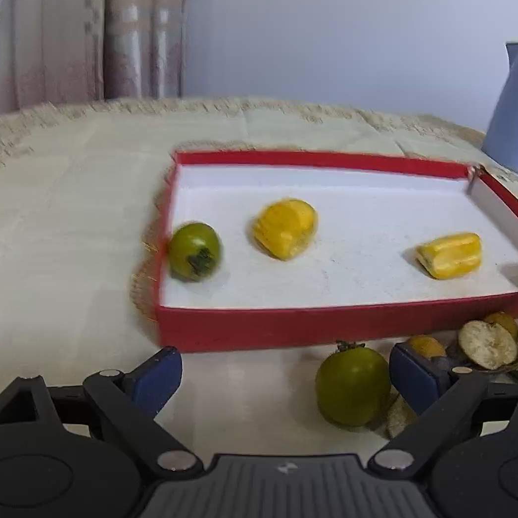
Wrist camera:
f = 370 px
- the green fruit @ (351, 391) width across: 34 millimetres.
- nearest pick (the red tray @ (364, 317), the green fruit @ (351, 391)): The green fruit.
- depth reading for the table @ (17, 241): 232 millimetres.
